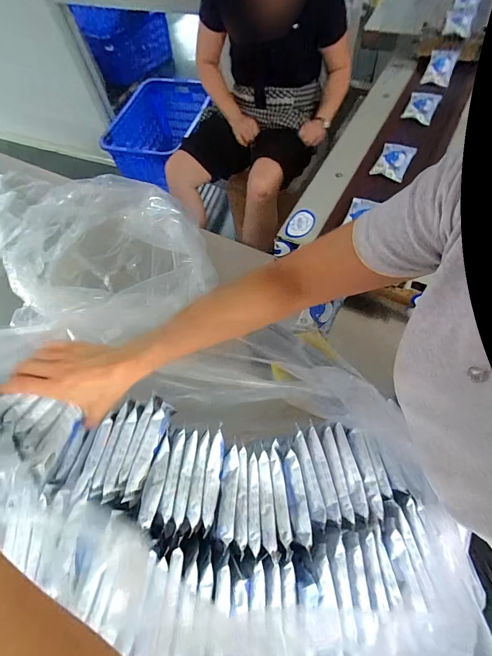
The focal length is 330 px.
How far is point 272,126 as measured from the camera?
3.901 feet

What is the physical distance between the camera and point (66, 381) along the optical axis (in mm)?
371

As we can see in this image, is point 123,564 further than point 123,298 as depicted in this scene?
No

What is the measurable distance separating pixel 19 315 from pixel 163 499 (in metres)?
0.593

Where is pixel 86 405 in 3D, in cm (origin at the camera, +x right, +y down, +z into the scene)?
(-18.9, 9.2, 39.0)

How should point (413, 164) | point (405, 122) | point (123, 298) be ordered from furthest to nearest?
point (405, 122) → point (413, 164) → point (123, 298)

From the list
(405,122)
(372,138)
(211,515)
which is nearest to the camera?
(211,515)

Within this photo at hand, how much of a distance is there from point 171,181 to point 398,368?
1.231 meters

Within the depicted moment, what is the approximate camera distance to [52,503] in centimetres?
44.2

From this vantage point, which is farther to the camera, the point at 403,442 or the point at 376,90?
the point at 376,90

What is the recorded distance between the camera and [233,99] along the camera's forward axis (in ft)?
4.424

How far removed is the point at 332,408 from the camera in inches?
18.67

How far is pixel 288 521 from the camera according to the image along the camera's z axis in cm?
41.5

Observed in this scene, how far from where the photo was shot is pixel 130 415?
49.8cm

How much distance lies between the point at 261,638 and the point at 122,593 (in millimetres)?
170

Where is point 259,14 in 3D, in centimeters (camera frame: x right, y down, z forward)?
(4.0, -89.8, 94.2)

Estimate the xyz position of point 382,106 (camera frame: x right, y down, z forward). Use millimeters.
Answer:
(434, -705, 1045)

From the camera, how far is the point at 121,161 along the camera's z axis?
182.2 cm

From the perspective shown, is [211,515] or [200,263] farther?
[200,263]

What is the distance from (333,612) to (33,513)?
38.7cm

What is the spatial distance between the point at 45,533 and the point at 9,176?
116.5 centimetres

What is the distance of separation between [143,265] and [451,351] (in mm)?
828

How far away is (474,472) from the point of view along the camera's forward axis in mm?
220
